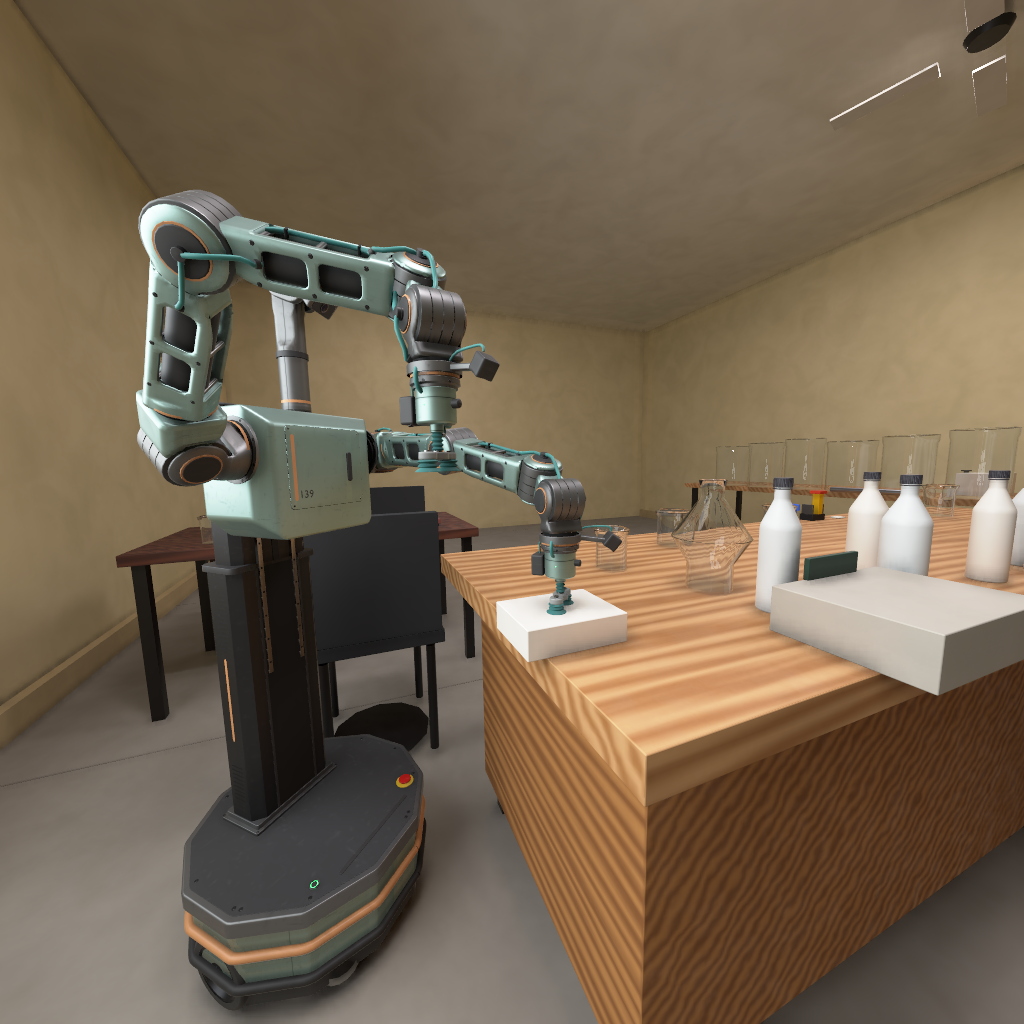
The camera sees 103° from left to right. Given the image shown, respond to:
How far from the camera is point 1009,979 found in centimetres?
89.0

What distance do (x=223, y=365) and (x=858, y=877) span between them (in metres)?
1.52

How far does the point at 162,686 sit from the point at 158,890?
100.4cm

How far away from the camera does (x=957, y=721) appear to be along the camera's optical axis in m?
0.90

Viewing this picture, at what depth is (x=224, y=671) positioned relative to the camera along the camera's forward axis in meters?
0.97

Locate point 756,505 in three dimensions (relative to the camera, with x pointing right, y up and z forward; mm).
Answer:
(3584, 95, 5933)

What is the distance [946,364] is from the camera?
3977mm

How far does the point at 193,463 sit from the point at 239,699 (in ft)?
2.01

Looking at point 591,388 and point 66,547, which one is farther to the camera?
point 591,388

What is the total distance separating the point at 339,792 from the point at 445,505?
5798 mm

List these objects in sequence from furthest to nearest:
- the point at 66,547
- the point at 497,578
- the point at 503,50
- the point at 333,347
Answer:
1. the point at 333,347
2. the point at 503,50
3. the point at 66,547
4. the point at 497,578

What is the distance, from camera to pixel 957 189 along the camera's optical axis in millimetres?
3779

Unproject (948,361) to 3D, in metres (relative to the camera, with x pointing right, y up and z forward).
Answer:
(4.274, 1.474, 3.962)

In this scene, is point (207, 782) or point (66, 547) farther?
point (66, 547)

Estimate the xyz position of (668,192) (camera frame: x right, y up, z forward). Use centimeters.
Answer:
(145.1, 296.2, 375.2)

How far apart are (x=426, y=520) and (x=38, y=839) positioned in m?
1.55

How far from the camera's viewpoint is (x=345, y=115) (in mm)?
2866

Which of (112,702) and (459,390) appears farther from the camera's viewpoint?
(459,390)

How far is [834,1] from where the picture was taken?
2.20 meters

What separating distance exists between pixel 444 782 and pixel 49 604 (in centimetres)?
230.6

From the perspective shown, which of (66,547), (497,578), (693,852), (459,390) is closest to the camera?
(693,852)

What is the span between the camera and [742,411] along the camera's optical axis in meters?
6.05

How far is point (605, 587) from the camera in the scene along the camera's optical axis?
0.96m
